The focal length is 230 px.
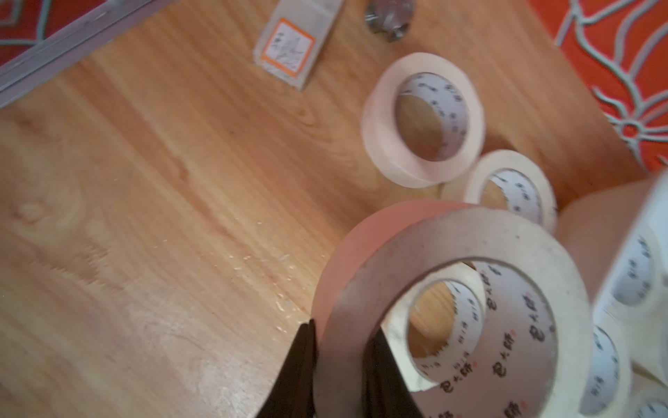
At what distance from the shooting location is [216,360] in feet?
0.618

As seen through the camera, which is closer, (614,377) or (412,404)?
(412,404)

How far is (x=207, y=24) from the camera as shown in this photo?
0.209m

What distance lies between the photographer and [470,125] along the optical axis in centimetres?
22.8

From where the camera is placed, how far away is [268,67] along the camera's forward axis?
0.207m

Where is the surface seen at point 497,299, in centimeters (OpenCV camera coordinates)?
(7.6, 4.3, 11.0)

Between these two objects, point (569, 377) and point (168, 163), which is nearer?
point (569, 377)

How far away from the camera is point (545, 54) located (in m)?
0.315

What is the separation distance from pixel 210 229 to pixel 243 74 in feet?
0.436

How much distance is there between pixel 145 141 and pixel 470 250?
0.237 metres

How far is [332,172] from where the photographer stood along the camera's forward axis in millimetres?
226

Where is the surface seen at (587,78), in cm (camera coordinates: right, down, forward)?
(36.2, -16.7, 33.7)

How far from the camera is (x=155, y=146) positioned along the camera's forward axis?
0.191 m

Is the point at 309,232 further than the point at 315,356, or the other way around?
the point at 309,232

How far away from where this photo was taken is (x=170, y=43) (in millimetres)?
200

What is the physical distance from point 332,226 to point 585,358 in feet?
0.554

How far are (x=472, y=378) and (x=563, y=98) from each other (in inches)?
15.01
